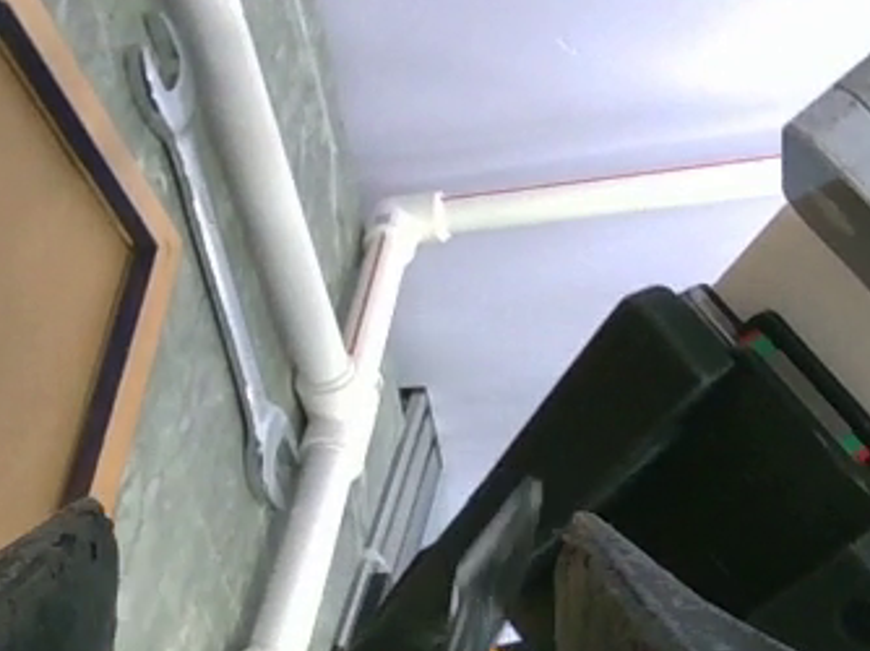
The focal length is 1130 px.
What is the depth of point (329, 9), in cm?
70.5
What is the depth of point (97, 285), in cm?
37.4
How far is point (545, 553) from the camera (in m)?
0.21
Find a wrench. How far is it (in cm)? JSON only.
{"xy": [160, 63], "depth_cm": 44.2}
